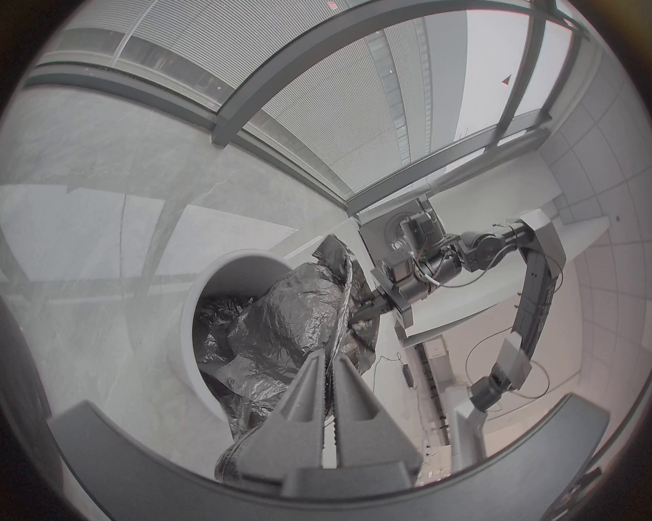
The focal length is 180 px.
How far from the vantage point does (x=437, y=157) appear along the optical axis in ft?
4.527

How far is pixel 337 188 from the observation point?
1556 mm

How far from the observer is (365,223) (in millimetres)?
2053

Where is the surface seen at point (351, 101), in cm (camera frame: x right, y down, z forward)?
(13.3, -82.5, 71.1)

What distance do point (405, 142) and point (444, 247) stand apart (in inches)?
54.23

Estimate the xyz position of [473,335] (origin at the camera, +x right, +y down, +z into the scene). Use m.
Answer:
(1.845, 0.943, 1.705)

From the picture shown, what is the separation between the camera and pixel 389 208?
191.8cm

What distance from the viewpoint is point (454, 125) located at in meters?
1.029

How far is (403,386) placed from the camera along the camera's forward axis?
117.4cm

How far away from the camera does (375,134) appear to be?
3.292ft

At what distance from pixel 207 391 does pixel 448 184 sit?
2.372 m

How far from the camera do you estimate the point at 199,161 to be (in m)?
0.471

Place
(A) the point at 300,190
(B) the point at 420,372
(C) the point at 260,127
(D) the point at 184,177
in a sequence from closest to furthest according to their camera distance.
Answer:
(D) the point at 184,177 → (C) the point at 260,127 → (A) the point at 300,190 → (B) the point at 420,372

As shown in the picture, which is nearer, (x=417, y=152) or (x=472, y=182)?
(x=417, y=152)

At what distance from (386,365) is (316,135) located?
1525 mm

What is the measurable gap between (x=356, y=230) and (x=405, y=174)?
0.788 metres

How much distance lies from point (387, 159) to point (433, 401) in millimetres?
3336

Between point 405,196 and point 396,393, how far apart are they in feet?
6.286

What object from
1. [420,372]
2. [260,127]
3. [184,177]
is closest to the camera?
[184,177]

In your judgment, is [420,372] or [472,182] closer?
[472,182]

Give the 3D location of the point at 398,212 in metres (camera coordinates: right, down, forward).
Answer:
(0.767, -0.511, 1.767)

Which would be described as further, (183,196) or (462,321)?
(462,321)

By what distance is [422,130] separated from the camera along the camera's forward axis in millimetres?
1045
